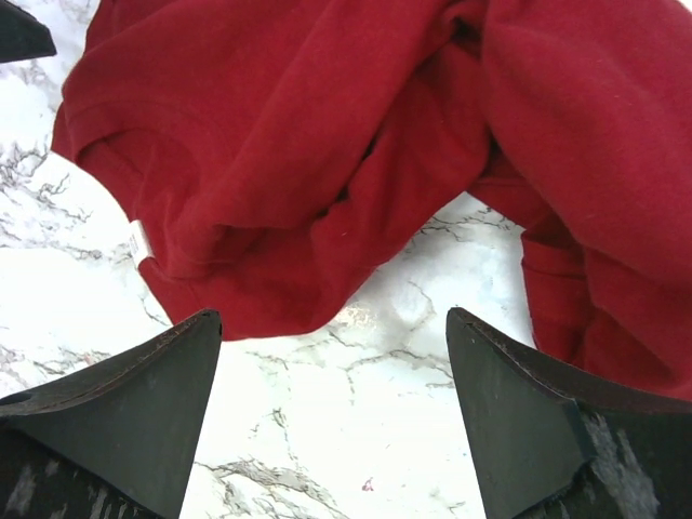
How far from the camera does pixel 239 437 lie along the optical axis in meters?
0.282

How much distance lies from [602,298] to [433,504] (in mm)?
167

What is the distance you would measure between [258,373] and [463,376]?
0.175 m

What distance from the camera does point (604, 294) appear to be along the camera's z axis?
15.3cm

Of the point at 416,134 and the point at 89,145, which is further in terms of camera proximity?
the point at 89,145

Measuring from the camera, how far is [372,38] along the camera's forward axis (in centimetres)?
16.8

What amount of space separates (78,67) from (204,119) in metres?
0.093

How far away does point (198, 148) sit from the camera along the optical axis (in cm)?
22.4

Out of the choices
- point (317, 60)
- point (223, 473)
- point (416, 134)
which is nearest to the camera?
point (317, 60)

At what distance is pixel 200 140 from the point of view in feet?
0.730

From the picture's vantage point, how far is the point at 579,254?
7.30 inches

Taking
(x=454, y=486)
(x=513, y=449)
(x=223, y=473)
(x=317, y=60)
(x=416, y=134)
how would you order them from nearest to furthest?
(x=513, y=449), (x=317, y=60), (x=416, y=134), (x=454, y=486), (x=223, y=473)

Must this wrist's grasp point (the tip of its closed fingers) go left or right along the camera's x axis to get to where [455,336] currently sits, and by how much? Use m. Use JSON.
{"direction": "right", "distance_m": 0.041}

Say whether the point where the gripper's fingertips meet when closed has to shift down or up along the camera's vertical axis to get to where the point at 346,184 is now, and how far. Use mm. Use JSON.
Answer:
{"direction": "up", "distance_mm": 55}

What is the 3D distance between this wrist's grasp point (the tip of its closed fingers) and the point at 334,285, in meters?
0.064

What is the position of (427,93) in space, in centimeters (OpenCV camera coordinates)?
(3.8, -8.1, 20.3)

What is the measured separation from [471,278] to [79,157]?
252 mm

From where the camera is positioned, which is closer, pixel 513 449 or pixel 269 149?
pixel 513 449

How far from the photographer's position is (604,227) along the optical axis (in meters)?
0.139

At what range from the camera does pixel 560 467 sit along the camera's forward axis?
0.070 m

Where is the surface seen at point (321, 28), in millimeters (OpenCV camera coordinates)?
(-11, -97, 176)

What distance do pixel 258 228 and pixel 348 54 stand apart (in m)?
0.093

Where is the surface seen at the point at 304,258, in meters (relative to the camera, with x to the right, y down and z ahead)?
(-0.024, -0.002, 0.226)

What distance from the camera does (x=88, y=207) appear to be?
0.295 meters

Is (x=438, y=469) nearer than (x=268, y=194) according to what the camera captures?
No

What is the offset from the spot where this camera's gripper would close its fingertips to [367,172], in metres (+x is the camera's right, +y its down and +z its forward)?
(0.014, -0.059, 0.039)

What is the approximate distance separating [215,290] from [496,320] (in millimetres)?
157
